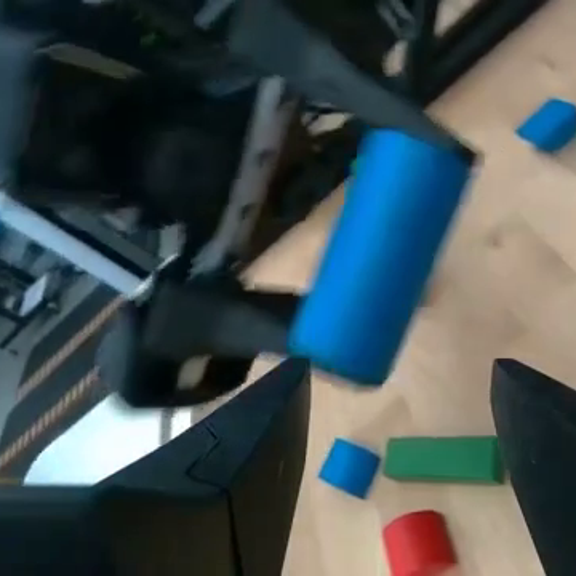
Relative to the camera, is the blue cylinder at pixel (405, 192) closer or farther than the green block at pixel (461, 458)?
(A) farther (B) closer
(B)

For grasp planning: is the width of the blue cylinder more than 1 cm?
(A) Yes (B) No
(A)

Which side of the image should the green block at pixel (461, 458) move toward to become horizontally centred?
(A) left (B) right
(A)

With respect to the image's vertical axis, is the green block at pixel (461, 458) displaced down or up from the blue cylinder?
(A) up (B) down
(B)

